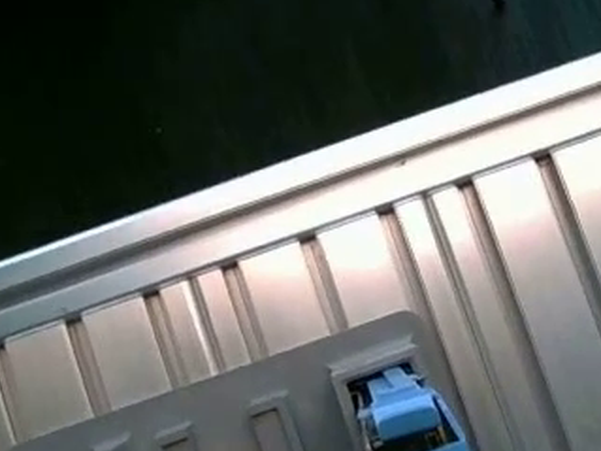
How much further away from here is the surface at (8, 167) than the surface at (485, 308)? A rough figure will do.
Answer:
about 83 centimeters
If you stretched a string from the surface at (27, 95) straight to the surface at (383, 36), how long would it be? A rough figure will do.
Answer:
about 57 centimeters
For this image, is the surface at (136, 70) less than 200 centimeters away from the camera?
Answer:
yes
From the camera, how far is the surface at (383, 36)? A rough figure will do.
Answer:
about 116 centimeters
Distance between the surface at (225, 27) and the surface at (8, 167) please
A rough figure will do.
Answer:
about 40 centimeters
